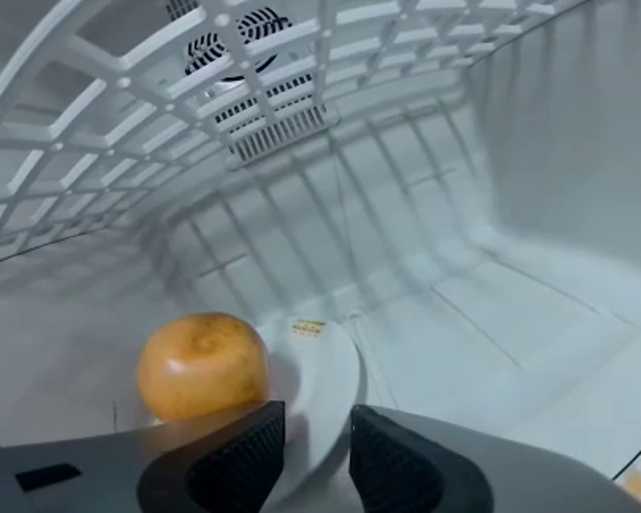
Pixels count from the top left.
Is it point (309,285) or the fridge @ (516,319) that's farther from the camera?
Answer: point (309,285)
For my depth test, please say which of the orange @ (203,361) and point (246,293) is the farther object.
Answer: point (246,293)
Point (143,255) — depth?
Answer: 20.3cm
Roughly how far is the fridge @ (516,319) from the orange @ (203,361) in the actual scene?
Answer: 17.6cm
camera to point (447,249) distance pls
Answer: 22.4cm
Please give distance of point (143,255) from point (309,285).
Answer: 16.8cm
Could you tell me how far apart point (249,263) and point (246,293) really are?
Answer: 3.1cm
